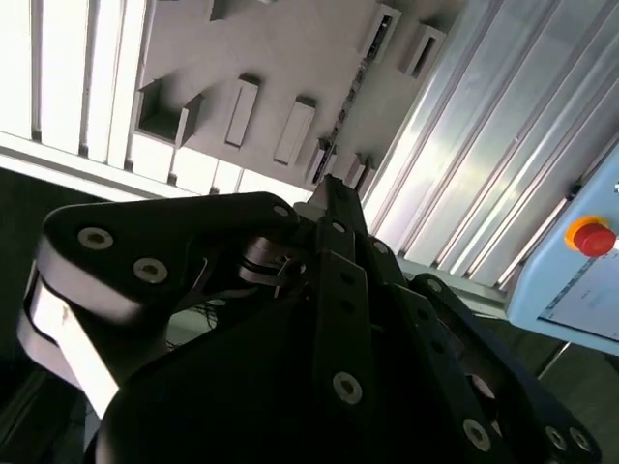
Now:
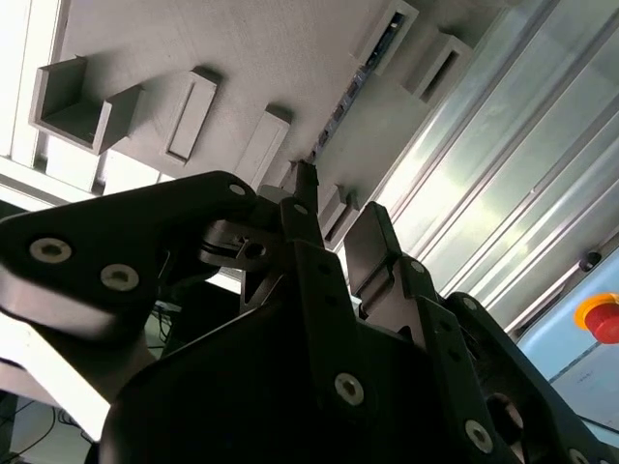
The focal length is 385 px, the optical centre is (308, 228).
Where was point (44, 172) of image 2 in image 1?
[131, 171]
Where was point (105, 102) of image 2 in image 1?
[184, 109]
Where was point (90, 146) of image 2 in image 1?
[174, 142]
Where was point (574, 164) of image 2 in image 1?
[546, 113]
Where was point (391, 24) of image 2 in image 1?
[382, 24]
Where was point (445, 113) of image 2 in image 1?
[434, 85]
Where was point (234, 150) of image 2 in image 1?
[274, 135]
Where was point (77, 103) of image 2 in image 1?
[157, 114]
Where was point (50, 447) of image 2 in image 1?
hidden
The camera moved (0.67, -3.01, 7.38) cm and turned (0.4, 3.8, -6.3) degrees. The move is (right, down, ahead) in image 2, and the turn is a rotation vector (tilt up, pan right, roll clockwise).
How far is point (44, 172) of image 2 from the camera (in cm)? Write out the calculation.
Match in image 1: (131, 171)
Lens distortion: small
Without the rotation = (131, 171) rotated by (-0.4, -3.8, 6.3) degrees = (107, 151)
Shift in x = 107 - 44 = 63 px
Pixels from centre = 107 - 308 = -201 px
Depth = (focal length * move right - pixels from centre * move ahead) / shift = (385 * 0.67 - (-201) * 7.38) / 63 = (257.95 - (-1483.38)) / 63 = 1741.33 / 63 = 27.6 cm
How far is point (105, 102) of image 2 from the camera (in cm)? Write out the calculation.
Match in image 1: (184, 109)
Lens distortion: small
Without the rotation = (184, 109) rotated by (-0.4, -3.8, 6.3) degrees = (170, 95)
Shift in x = 170 - 105 = 65 px
Pixels from centre = 170 - 308 = -138 px
Depth = (focal length * move right - pixels from centre * move ahead) / shift = (385 * 0.67 - (-138) * 7.38) / 65 = (257.95 - (-1018.44)) / 65 = 1276.39 / 65 = 19.6 cm
